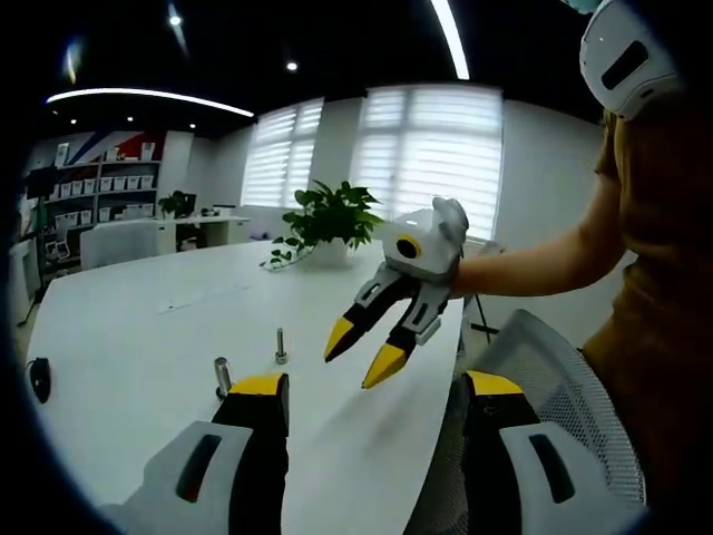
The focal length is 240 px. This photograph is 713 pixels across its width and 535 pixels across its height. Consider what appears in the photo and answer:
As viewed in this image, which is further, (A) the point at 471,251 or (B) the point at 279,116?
(B) the point at 279,116

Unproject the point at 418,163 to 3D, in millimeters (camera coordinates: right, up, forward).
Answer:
(567, 1201, 2326)

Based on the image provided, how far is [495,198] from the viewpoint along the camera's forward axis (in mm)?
2054

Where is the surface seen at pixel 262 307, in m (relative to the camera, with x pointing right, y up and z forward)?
(-0.247, -0.079, 0.519)

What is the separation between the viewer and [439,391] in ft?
1.06

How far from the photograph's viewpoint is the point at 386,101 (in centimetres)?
234.5

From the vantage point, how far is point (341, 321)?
243mm

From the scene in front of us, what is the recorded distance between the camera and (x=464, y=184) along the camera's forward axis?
2166mm

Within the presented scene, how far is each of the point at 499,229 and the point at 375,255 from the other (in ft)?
4.74

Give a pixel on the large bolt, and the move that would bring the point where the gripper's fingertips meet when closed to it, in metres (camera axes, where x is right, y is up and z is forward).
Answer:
(224,376), offset (-0.168, -0.060, 0.104)

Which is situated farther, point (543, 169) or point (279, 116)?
point (279, 116)

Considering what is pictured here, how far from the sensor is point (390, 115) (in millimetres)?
2356

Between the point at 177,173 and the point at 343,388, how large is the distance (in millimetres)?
4890

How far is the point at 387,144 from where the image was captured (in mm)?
2439

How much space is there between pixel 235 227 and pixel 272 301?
2907 millimetres

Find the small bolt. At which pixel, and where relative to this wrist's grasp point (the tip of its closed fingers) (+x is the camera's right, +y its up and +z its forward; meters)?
[281, 347], offset (-0.133, -0.053, 0.216)

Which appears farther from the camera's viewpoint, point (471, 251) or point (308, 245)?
point (471, 251)

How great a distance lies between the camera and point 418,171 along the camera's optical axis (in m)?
2.34

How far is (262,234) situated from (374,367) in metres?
3.75
